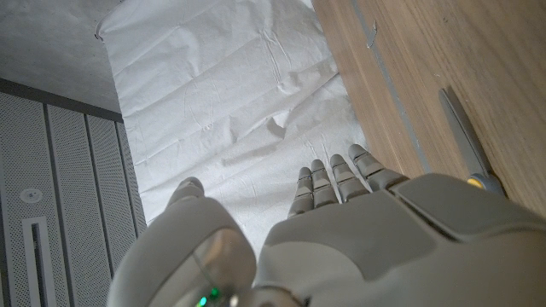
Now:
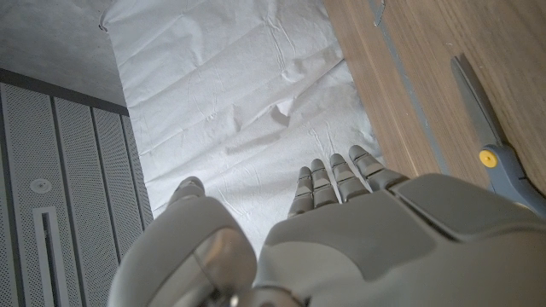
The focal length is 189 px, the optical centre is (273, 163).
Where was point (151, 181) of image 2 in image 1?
[146, 191]
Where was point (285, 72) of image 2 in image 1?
[281, 85]
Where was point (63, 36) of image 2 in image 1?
[58, 44]
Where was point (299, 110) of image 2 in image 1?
[294, 122]
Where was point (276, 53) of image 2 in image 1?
[272, 66]
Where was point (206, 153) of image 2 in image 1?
[202, 163]
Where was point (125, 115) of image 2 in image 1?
[120, 122]
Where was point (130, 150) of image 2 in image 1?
[124, 157]
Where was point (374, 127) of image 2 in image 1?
[368, 140]
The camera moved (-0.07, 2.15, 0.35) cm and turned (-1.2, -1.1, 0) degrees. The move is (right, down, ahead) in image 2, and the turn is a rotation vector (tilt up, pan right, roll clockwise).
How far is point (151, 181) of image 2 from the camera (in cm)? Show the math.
In image 1: (146, 191)
Lens distortion: small
Without the rotation = (146, 191) rotated by (1.2, 1.1, 0) degrees = (152, 187)
Shift in y = 187 − 181 = 6 px, too small to triangulate
Depth by eye ≈ 77.2 cm
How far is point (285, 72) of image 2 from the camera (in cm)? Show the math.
In image 1: (281, 85)
Lens distortion: small, but non-square pixels can throw off triangulation
Depth by eye ≈ 65.1 cm
